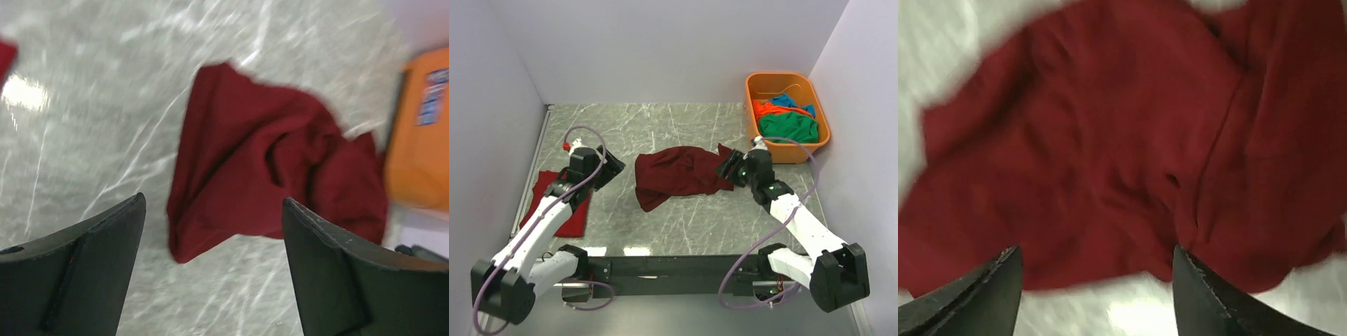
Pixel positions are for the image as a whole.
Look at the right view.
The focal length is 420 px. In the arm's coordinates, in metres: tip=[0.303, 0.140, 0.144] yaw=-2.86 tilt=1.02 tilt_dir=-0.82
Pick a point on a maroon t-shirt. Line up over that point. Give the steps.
Maroon t-shirt: at (1134, 156)
Spot straight below the gripper: (1213, 237)
Error right in the image ≈ -0.061 m
Error up in the image ≈ 0.051 m
Image right, in the arm's axes = (cos(yaw), sin(yaw)) = (cos(-2.86), sin(-2.86)) = (-0.961, -0.278)
Image up, in the arm's axes = (-sin(yaw), cos(yaw)) = (0.278, -0.961)
Move = error right × image right + error up × image up = -0.061 × (-0.961, -0.278) + 0.051 × (0.278, -0.961) = (0.073, -0.032) m
Goal = tip + move = (0.303, 0.140) + (0.073, -0.032) = (0.376, 0.108) m
Length of the move = √(0.073² + (-0.032)²) = 0.080 m
Lined up before the move (within 0.02 m)? 0.080 ≥ 0.02, so no
